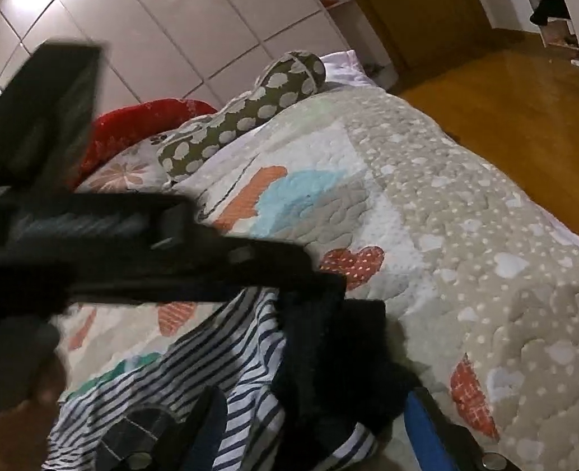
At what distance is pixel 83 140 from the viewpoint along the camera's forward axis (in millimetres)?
106

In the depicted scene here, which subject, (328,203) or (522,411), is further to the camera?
(328,203)

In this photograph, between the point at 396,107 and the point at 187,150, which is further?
the point at 187,150

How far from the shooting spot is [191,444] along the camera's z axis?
0.249 feet

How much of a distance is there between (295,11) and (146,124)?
4.475 feet

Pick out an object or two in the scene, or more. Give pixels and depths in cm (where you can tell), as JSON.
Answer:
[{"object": "quilted heart-print bedspread", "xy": [533, 308], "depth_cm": 11.5}, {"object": "striped pants", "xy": [230, 420]}, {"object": "spotted pillow", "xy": [263, 95], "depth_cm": 66.1}]

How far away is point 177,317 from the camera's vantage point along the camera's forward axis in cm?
28.2

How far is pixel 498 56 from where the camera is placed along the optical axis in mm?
1857

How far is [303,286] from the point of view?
0.13 metres

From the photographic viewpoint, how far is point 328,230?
240 mm

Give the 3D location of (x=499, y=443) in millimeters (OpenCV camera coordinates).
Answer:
(67, 63, 79)

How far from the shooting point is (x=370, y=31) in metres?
2.25

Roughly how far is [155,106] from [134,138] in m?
0.12

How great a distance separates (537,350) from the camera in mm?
99

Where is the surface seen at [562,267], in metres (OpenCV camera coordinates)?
(0.125, 0.008, 0.122)

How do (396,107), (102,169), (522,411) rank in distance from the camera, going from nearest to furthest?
(522,411) → (396,107) → (102,169)

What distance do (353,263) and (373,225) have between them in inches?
1.26

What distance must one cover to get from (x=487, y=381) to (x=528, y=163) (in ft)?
3.80
